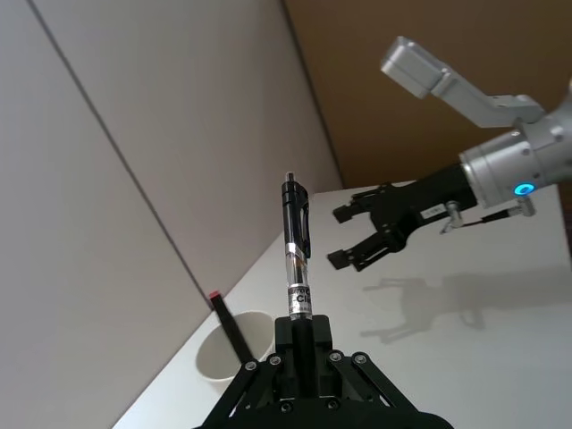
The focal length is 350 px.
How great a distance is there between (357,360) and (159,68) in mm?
555

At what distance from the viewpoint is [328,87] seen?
85.7 centimetres

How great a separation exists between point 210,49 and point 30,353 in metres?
0.539

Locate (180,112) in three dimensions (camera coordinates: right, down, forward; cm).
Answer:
(-18.0, -16.3, 58.9)

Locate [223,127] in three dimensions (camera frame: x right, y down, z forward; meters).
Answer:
(-0.120, -0.155, 0.664)

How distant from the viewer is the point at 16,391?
0.386m

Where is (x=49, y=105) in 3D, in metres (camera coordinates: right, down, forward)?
(-0.297, -0.130, 0.436)

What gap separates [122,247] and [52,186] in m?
0.121

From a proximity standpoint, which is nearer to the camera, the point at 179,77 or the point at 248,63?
the point at 179,77

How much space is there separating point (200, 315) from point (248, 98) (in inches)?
16.81

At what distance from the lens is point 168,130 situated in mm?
570

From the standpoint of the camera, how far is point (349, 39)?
770mm

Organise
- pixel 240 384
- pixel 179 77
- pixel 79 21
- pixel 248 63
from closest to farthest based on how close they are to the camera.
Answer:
pixel 240 384 < pixel 79 21 < pixel 179 77 < pixel 248 63

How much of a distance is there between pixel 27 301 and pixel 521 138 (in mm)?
537

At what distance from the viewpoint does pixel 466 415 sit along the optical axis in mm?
319

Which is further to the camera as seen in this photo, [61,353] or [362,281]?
[362,281]

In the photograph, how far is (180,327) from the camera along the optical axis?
0.569 metres

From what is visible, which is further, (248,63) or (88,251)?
(248,63)

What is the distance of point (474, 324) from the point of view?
0.403 metres

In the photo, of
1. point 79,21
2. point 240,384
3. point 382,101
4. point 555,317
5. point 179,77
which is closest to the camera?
point 240,384

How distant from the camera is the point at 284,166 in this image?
2.663 feet

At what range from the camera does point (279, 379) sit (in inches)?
5.58

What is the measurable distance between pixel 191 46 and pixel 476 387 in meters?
0.635
